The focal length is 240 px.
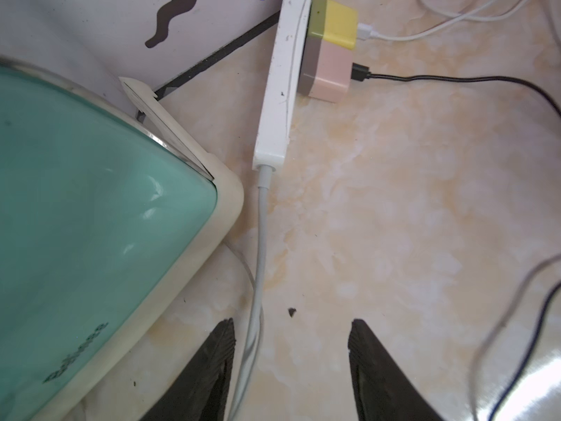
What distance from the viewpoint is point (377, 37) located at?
230mm

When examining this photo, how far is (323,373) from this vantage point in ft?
0.60

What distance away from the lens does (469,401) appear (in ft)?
0.55

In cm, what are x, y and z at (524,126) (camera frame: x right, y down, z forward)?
(21.3, -6.9, 19.6)

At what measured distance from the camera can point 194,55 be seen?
0.886 feet

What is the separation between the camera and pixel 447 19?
22.4cm

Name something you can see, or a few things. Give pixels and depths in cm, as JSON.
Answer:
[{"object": "yellow adapter", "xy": [338, 23], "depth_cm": 20.6}, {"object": "mint toaster", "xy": [58, 219], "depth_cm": 9.3}, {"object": "pink adapter", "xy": [329, 72], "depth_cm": 19.9}, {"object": "white power strip", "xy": [277, 95], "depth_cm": 18.6}]

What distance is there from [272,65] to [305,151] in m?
0.07

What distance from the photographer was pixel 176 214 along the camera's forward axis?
0.15 meters

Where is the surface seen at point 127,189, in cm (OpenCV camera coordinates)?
(-7.0, -0.9, 11.0)

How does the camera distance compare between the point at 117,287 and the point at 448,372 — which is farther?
the point at 448,372

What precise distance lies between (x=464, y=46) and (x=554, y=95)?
0.284ft

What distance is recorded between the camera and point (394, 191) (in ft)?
0.66

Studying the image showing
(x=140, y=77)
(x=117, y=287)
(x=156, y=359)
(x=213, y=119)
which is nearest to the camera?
(x=117, y=287)

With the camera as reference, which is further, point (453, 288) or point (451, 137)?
point (451, 137)

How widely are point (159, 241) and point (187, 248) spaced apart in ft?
0.10

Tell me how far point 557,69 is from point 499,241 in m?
0.16

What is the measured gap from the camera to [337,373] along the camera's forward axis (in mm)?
183
